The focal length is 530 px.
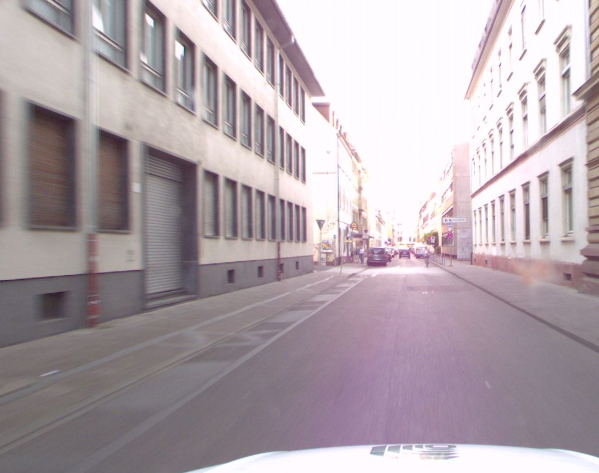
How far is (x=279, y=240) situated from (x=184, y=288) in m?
9.50

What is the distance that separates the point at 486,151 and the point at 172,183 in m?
24.8

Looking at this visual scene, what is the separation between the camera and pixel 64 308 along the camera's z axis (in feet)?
34.3

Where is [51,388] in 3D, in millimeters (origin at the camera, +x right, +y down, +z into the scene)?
(-2774, 1755, 6856)

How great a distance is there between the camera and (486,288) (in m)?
18.8

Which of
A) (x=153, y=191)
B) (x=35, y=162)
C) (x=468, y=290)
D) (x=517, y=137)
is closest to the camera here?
(x=35, y=162)

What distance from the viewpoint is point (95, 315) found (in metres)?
10.9

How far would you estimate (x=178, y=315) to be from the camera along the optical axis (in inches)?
520

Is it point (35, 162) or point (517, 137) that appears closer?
point (35, 162)

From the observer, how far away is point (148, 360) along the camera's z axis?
8462mm

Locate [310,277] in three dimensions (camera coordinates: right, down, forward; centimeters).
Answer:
(85, 224, 2936)

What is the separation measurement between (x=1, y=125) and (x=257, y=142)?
14237 mm

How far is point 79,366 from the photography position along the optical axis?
7.99 metres

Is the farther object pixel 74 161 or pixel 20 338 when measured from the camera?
pixel 74 161

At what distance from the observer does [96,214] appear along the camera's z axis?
11265 millimetres

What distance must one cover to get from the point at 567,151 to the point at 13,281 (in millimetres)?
15694

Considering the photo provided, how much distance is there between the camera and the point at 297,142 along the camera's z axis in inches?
1171

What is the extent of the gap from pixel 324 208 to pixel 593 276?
3331 cm

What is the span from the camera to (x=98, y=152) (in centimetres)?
1170

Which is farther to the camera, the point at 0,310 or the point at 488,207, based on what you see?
the point at 488,207

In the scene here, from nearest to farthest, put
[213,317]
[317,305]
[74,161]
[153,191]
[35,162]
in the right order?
[35,162] < [74,161] < [213,317] < [153,191] < [317,305]

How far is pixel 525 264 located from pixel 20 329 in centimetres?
1996

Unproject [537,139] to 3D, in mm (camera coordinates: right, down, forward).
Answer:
(9938, -4008, 20550)
